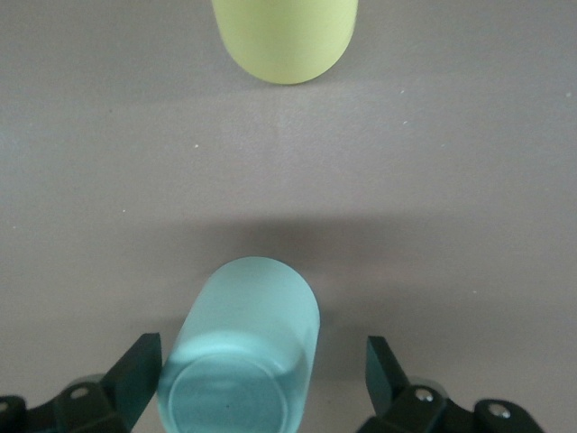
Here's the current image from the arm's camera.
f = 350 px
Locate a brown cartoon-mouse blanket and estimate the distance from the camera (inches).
not in this picture
What is the range offset of the spot at pixel column 444, row 27 behind the spot at pixel column 261, row 417 (inches)?
2.5 inches
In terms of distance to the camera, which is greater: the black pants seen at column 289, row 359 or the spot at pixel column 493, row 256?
no black pants in view
